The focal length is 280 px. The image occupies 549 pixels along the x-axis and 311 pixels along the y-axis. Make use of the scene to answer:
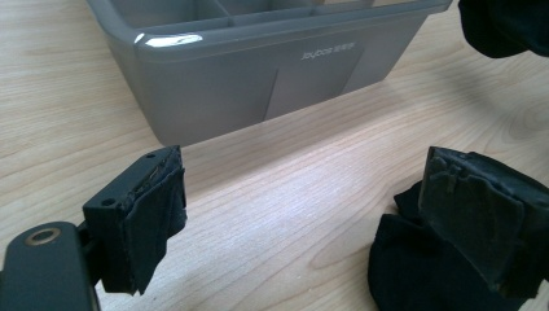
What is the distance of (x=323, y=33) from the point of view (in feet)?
0.488

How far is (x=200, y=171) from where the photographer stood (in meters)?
0.167

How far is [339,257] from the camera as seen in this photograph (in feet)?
0.497

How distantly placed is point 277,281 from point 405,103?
0.194 metres

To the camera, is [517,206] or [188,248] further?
[188,248]

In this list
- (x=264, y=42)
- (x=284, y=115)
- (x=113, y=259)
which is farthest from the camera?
(x=284, y=115)

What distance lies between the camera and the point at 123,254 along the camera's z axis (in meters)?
0.063

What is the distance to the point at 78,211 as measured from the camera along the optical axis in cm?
14.0

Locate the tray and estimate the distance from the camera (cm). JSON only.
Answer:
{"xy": [259, 78], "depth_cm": 15.9}

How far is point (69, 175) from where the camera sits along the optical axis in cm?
15.1

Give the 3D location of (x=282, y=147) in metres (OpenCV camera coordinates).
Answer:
(0.007, -0.005, 0.191)

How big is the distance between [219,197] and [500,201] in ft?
0.414

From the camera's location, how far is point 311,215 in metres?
0.164

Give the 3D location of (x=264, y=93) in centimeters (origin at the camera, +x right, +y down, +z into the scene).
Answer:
(-0.5, -3.8, 17.4)

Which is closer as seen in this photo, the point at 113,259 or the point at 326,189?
the point at 113,259

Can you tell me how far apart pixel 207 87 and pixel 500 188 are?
0.124m

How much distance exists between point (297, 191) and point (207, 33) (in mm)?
101

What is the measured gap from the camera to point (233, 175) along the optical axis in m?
0.170
